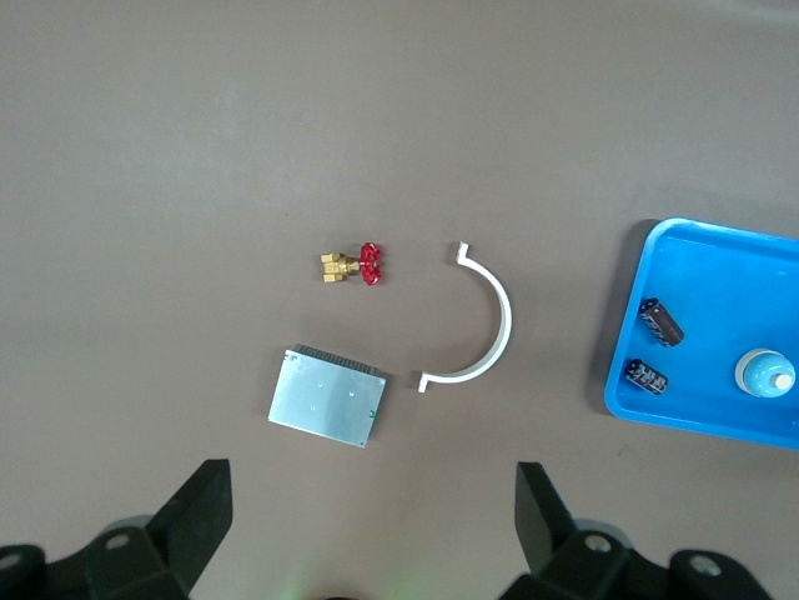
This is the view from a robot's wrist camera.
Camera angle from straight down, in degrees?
10 degrees
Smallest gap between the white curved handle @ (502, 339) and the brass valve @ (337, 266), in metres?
0.089 m
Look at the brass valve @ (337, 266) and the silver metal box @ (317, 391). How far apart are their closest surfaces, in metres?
0.088 m
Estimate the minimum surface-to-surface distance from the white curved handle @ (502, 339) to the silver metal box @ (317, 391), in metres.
0.043 m
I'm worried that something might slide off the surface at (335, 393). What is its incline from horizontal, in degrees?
1 degree
